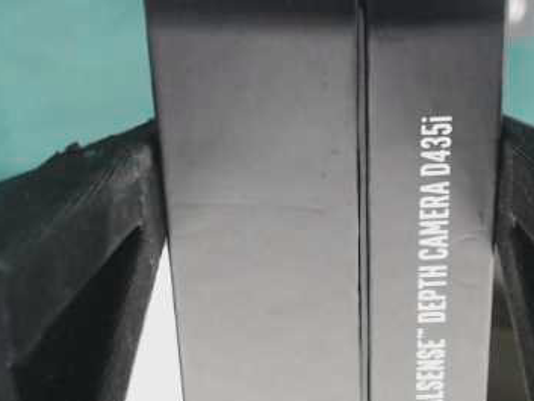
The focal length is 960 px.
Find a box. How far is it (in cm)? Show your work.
Location: (332, 94)
Edges: (155, 88), (501, 88)
Size in the image = 501 - 155 = 346 px
Actual size ≈ 5.3 cm
Depth = focal length · actual size / size in the image = 960 · 5.3 / 346 = 14.7 cm
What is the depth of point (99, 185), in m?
0.13
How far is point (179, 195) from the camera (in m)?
0.15
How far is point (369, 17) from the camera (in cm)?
14.4
